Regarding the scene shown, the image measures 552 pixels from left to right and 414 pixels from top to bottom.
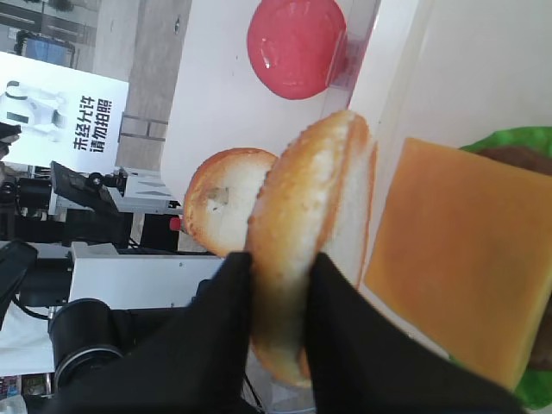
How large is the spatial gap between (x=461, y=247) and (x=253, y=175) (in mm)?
192

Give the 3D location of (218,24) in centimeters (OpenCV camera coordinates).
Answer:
(-8.0, -22.5, 56.4)

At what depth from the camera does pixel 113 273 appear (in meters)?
0.922

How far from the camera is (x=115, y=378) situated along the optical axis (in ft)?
0.201

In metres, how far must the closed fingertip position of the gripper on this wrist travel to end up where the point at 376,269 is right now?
0.116

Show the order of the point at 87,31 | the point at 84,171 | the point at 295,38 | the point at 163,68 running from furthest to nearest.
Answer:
the point at 87,31 > the point at 163,68 > the point at 84,171 > the point at 295,38

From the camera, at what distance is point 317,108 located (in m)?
0.363

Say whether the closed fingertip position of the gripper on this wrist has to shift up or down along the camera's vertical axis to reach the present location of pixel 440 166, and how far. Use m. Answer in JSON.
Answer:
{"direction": "up", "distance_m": 0.038}

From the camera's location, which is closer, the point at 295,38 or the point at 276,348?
the point at 276,348

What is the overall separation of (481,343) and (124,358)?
15.1 cm

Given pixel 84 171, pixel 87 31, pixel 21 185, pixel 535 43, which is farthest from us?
pixel 87 31

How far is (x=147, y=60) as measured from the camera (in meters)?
4.189

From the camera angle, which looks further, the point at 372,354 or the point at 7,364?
the point at 7,364

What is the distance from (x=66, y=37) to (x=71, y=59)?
0.743 feet

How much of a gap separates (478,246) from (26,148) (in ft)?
9.674

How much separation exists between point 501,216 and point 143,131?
10.344ft

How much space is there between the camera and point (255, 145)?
456 millimetres

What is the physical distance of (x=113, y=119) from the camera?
279.9 centimetres

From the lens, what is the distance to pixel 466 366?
0.579 feet

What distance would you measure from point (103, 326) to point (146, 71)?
415.1cm

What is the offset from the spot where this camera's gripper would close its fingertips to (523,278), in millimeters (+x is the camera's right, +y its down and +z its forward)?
(90, 6, 33)

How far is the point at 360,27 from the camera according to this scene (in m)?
0.302

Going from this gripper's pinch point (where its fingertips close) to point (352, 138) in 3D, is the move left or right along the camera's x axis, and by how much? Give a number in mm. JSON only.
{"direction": "right", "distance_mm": 23}

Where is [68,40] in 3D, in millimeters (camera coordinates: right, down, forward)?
(-2226, -1627, 4505)

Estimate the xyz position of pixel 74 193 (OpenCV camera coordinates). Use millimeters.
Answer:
(-528, 0, 1099)

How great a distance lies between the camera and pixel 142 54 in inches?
169.38

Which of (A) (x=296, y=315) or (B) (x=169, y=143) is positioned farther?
(B) (x=169, y=143)
